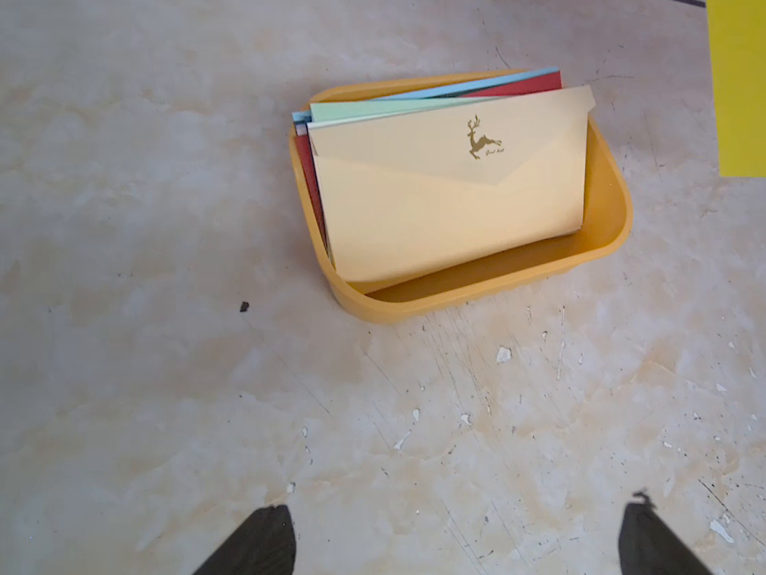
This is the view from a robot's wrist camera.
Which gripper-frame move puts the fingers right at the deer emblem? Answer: 21 millimeters to the right, then 16 millimeters up, then 266 millimeters forward
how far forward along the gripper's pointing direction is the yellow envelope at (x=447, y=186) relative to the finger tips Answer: 250 millimeters
